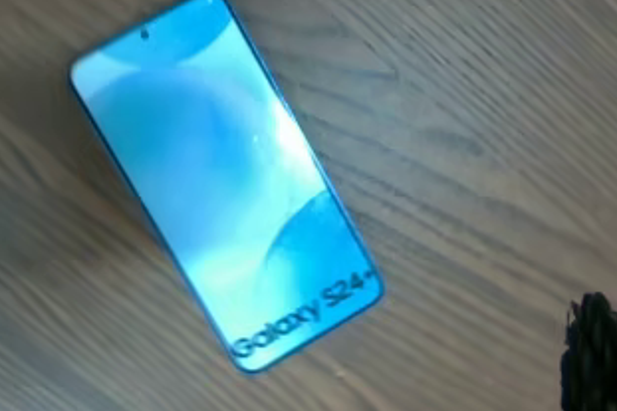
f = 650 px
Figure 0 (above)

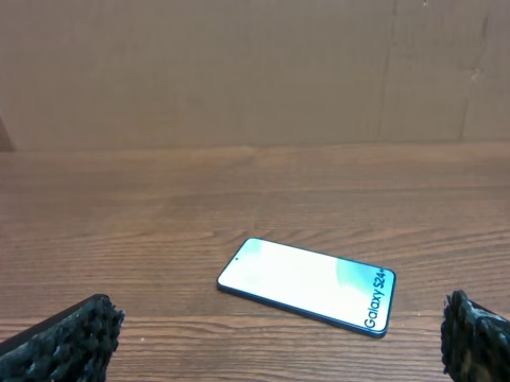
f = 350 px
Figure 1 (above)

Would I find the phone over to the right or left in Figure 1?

Right

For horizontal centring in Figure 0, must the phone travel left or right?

Right

